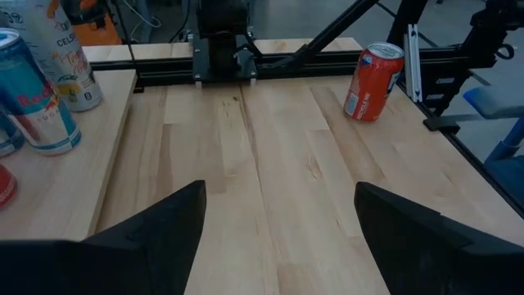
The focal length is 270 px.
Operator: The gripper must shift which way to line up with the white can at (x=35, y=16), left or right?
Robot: Left
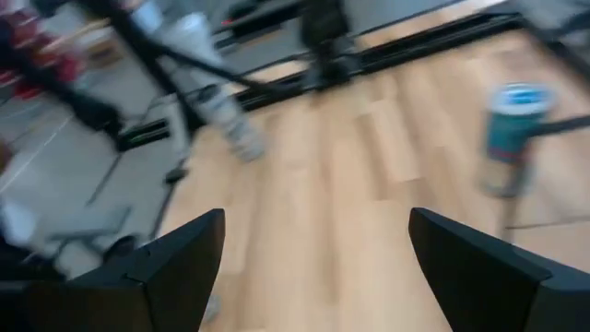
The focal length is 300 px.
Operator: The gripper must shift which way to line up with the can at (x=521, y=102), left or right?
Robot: Right
